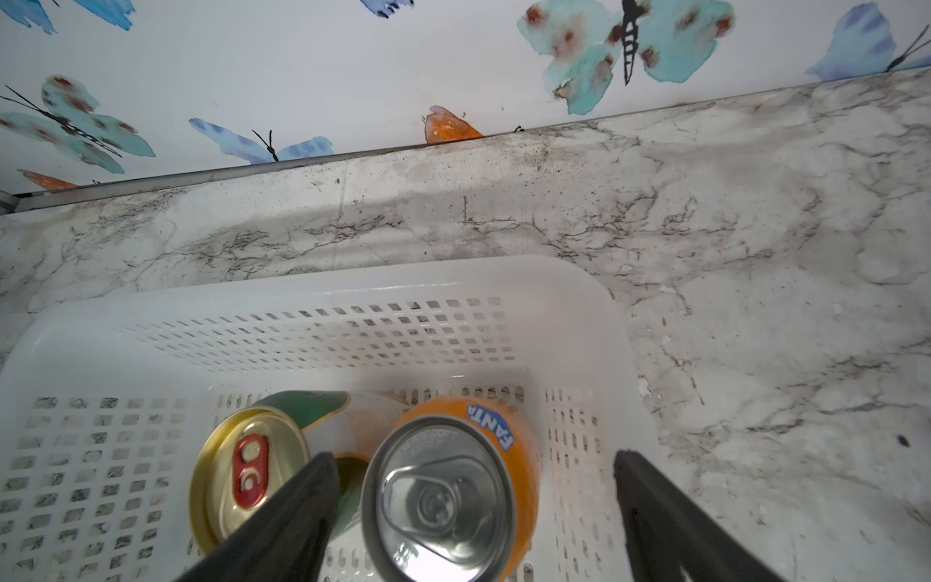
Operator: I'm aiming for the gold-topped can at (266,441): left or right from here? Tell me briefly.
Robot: Left, that's it.
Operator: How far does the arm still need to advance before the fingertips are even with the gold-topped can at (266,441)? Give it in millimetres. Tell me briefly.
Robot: Around 25 mm to go.
